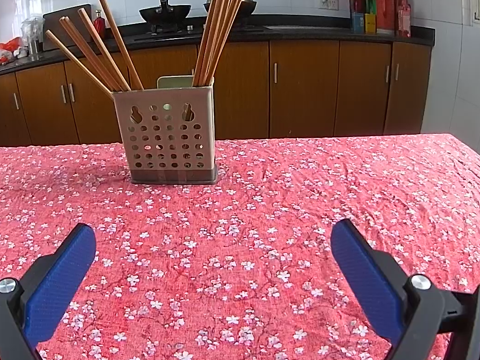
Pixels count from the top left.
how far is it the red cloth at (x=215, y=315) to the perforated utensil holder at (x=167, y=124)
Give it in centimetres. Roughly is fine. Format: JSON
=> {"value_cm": 23}
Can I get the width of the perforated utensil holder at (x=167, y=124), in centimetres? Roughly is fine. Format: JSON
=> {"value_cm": 12}
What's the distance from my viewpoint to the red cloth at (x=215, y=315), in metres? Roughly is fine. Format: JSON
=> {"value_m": 0.20}
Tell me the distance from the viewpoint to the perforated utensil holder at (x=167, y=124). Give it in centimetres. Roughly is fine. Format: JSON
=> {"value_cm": 35}
